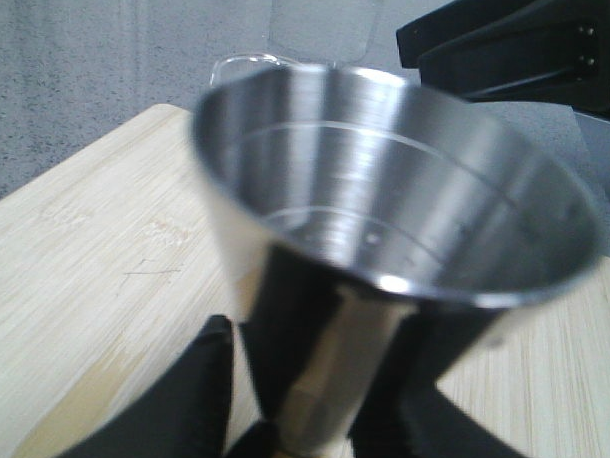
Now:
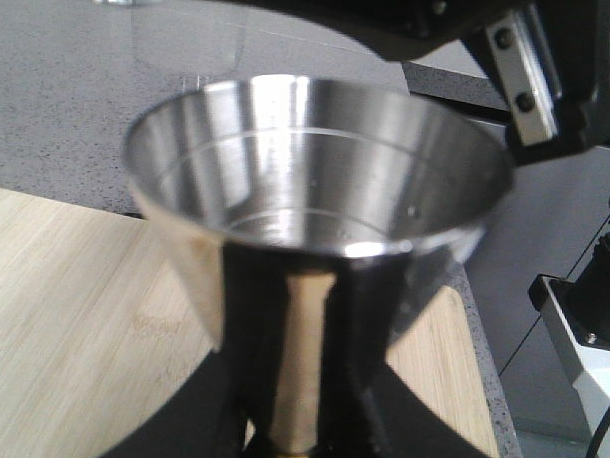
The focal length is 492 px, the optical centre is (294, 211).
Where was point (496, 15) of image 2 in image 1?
moved
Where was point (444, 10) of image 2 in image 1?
moved
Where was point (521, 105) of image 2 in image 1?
out of view
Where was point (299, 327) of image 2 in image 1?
moved
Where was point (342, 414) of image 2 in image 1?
on the gripper
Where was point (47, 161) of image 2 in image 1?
hidden
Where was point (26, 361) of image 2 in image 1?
[212, 247]
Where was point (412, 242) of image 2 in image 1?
moved
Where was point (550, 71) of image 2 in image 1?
out of view
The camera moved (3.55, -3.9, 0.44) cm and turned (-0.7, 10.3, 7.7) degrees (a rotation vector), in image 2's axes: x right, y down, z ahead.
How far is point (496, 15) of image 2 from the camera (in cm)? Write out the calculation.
In image 1: it moved, so can't triangulate
Depth by eye ≈ 10.7 cm
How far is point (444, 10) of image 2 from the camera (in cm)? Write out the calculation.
In image 1: it moved, so can't triangulate
Depth by eye ≈ 11.2 cm
